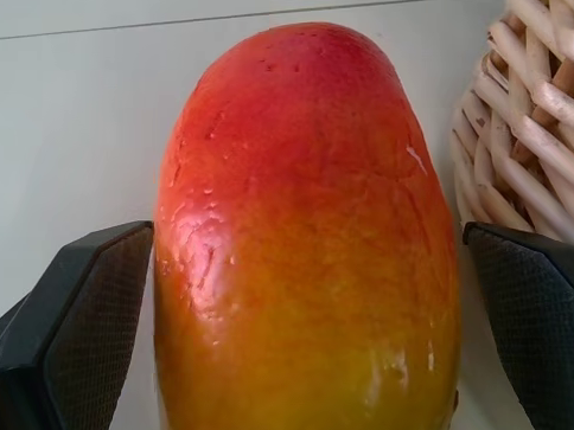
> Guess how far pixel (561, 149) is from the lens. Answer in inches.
About 3.5 in.
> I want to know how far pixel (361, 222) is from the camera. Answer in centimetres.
Somewhere near 7.0 cm.
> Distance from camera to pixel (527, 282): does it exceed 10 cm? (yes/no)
no
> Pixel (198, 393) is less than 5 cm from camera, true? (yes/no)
no
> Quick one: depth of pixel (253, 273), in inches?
The depth is 2.6 in.
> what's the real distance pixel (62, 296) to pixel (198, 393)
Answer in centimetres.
I'd say 2.4 cm.
